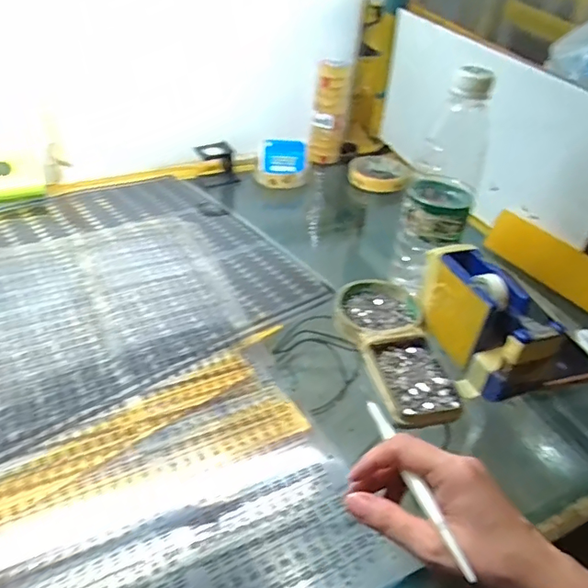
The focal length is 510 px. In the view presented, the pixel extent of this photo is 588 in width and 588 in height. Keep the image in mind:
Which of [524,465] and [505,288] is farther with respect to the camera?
[524,465]

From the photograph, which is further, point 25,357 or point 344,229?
point 344,229

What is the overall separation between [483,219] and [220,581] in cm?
58.0

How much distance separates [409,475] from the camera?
1.095 ft

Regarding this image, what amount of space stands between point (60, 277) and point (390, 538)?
404mm

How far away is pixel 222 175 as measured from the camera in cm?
77.5

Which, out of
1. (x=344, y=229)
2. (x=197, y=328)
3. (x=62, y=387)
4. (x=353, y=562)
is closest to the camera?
(x=353, y=562)

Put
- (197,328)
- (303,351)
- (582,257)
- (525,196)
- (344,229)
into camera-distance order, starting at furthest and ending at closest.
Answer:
(344,229) > (303,351) > (525,196) > (582,257) > (197,328)

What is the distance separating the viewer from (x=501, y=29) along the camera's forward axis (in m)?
0.855

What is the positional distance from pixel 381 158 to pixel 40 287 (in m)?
0.541

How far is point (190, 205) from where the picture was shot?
687 millimetres

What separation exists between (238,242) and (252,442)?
291mm

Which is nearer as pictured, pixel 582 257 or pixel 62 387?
pixel 62 387

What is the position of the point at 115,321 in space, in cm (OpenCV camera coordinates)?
(-16.7, 2.5, 48.1)

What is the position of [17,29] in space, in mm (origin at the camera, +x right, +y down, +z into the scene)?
(-532, -509, 990)

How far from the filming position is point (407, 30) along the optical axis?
0.772 metres

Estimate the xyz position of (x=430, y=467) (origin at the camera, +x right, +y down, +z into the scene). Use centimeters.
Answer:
(8.6, 10.9, 32.4)

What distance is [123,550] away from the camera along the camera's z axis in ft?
1.038

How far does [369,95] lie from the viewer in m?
0.883

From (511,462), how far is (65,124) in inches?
40.84

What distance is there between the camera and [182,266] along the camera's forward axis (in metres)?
0.556

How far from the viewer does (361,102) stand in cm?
88.9

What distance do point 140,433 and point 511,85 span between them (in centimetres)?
54.5
